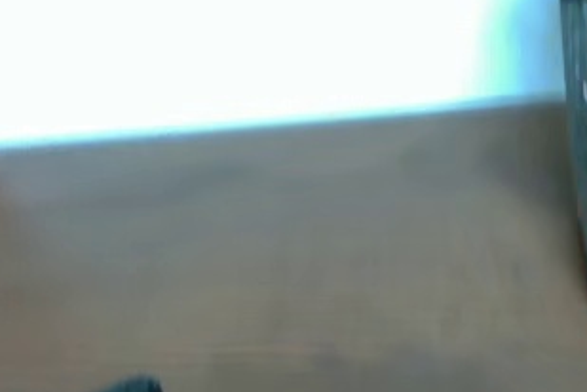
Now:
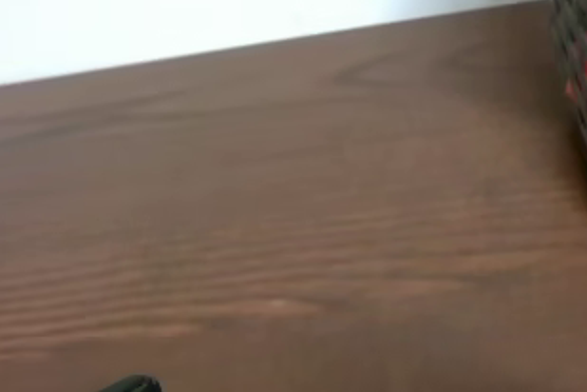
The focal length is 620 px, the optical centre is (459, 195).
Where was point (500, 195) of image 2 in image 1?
[522, 277]
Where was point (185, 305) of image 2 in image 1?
[296, 341]
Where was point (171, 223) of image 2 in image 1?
[280, 274]
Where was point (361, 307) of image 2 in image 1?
[420, 356]
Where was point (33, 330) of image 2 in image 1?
[190, 349]
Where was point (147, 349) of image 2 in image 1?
[272, 371]
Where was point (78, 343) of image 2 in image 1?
[223, 362]
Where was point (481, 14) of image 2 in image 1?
[518, 106]
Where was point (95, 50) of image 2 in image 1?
[207, 110]
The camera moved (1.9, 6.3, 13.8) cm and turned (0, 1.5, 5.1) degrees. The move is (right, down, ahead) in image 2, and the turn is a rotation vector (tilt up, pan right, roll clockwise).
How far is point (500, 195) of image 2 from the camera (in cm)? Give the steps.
Match in image 1: (522, 277)
Lens distortion: small
Without the rotation = (522, 277) rotated by (0, -1.5, -5.1) degrees = (513, 272)
Shift in y = 272 - 195 = 77 px
Pixels from centre = 272 - 195 = 77 px
Depth = (focal length * move down - pixels from centre * move ahead) / shift = (620 * 6.3 - 77 * 13.8) / 77 = (3906 - 1062.6) / 77 = 2843.4 / 77 = 36.9 cm
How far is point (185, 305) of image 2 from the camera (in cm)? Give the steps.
Match in image 1: (296, 341)
Lens distortion: small
Without the rotation = (296, 341) rotated by (0, -1.5, -5.1) degrees = (292, 357)
Shift in x = 292 - 185 = 107 px
Pixels from centre = 292 - 459 = -167 px
Depth = (focal length * move right - pixels from centre * move ahead) / shift = (620 * 1.9 - (-167) * 13.8) / 107 = (1178 - (-2304.6)) / 107 = 3482.6 / 107 = 32.5 cm
